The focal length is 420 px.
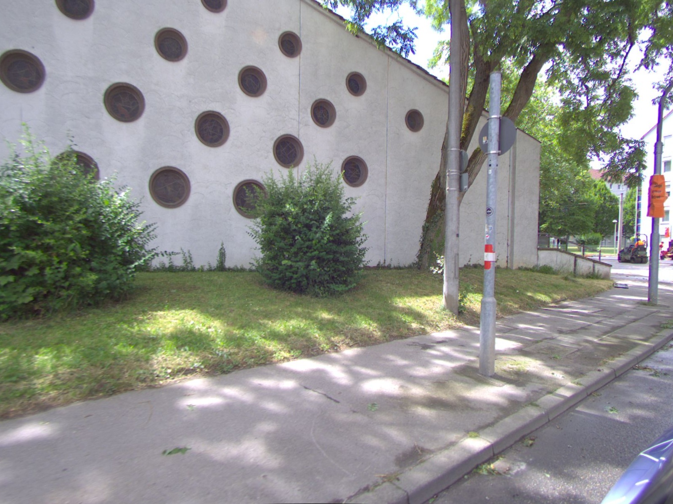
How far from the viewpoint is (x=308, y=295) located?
284 inches

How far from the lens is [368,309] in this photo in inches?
267

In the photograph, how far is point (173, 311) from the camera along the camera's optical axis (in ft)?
17.7

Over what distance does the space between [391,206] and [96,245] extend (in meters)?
8.86

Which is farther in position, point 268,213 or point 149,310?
point 268,213

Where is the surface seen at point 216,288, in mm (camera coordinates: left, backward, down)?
(2046, -7026, 602)

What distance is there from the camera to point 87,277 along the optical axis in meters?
4.71

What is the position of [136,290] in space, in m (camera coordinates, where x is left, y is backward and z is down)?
(3.19, -6.51, 0.58)

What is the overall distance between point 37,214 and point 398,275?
724cm

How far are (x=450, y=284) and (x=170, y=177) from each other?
23.2 feet

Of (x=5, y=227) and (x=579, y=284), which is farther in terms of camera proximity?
(x=579, y=284)

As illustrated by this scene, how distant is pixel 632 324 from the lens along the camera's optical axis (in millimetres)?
7805

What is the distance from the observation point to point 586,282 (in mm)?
13546

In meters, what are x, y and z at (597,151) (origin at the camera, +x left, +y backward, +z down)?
(-8.10, -13.30, -3.01)

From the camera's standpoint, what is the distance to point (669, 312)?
9373mm

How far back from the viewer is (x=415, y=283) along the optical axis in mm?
9104

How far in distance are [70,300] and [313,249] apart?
145 inches

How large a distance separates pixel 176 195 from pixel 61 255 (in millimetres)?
5666

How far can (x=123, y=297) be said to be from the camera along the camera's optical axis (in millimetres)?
5726

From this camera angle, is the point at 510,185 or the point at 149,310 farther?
the point at 510,185

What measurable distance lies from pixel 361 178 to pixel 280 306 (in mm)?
6897

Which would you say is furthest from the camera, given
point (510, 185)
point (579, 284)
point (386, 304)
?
point (510, 185)

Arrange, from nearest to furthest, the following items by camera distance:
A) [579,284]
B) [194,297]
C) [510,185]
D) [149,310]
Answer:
1. [149,310]
2. [194,297]
3. [579,284]
4. [510,185]
